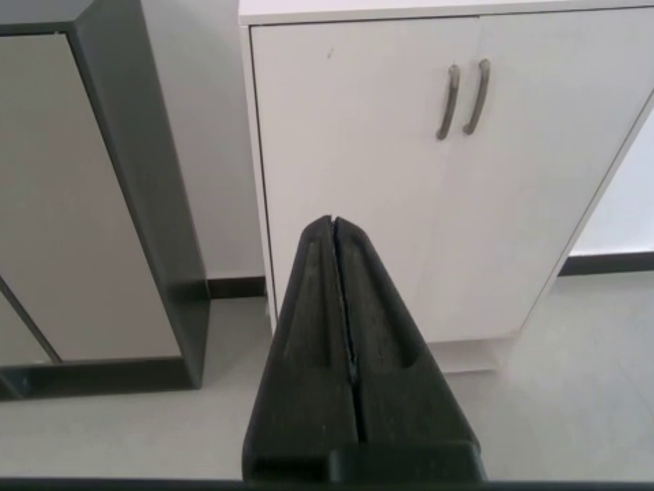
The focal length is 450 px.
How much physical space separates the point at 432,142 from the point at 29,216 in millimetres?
590

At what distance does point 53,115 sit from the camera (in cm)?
53.1

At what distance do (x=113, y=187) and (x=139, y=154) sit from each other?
0.263 ft

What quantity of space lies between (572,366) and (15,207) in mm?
1225

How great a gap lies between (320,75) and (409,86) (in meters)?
0.111

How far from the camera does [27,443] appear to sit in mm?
943

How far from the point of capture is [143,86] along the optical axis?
712 mm

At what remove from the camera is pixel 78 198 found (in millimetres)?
621

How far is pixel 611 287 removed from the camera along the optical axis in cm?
131.3

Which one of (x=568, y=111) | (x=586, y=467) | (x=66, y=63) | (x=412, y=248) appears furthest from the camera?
(x=586, y=467)

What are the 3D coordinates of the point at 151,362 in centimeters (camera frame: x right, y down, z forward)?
(-38.8, 25.8, 96.5)

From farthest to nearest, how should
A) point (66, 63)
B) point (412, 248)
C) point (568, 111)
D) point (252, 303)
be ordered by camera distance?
point (252, 303)
point (412, 248)
point (568, 111)
point (66, 63)

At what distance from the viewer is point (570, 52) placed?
553mm

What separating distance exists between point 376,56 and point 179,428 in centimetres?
86.9

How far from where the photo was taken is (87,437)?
0.959 metres

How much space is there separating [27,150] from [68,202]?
90 millimetres

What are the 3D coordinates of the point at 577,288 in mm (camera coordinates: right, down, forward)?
(696, 121, 1303)

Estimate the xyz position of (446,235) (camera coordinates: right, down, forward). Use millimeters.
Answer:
(193, -16, 752)

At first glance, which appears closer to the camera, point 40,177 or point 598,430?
point 40,177

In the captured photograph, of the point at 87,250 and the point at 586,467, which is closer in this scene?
the point at 87,250

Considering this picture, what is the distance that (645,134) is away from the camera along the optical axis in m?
1.055

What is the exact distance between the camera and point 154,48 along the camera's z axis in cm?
77.4
